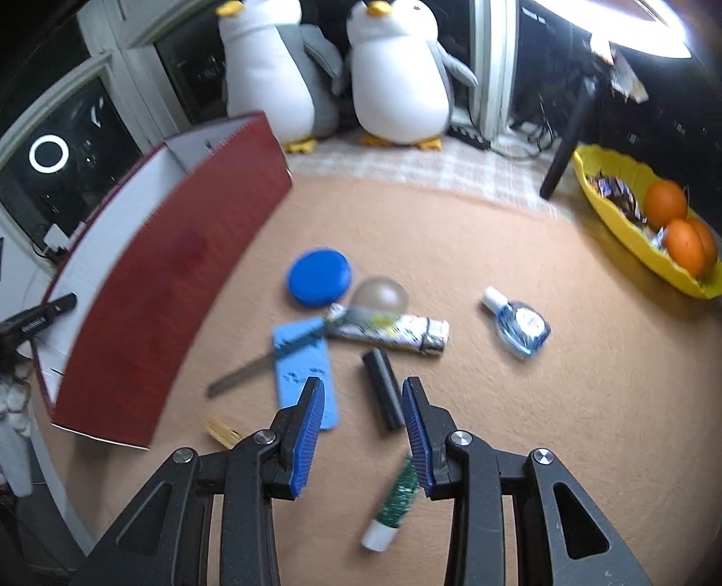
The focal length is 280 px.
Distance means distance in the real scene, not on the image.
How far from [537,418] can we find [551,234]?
0.570 feet

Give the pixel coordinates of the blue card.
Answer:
(304, 374)

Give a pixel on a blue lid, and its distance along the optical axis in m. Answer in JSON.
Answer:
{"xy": [319, 277], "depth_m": 0.207}

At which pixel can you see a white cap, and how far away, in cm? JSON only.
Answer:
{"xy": [380, 536], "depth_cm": 11.8}

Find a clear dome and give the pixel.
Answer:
(380,293)

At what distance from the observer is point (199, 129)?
22.4cm

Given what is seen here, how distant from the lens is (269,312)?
0.212 meters

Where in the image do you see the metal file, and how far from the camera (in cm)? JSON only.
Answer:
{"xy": [243, 371], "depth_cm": 18.7}

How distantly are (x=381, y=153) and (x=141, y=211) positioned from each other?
32.3cm

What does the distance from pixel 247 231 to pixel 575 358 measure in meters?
0.302

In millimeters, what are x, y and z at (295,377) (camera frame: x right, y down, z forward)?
(-45, 43, 179)

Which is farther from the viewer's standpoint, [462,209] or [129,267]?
[462,209]

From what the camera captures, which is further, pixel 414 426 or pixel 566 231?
pixel 566 231

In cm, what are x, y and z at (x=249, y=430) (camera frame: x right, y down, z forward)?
(-7.8, 8.1, 17.0)

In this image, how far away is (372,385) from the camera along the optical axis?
0.166 metres

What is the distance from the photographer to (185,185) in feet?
0.518

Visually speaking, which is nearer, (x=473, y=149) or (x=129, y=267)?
(x=129, y=267)

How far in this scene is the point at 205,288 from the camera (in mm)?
209

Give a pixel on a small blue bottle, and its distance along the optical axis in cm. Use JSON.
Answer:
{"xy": [518, 325], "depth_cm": 16.3}

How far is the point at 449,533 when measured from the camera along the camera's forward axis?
0.405 feet

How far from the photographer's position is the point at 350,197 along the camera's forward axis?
26.5cm

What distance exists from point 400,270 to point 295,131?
26.1cm

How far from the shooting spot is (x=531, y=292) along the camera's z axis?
190 millimetres
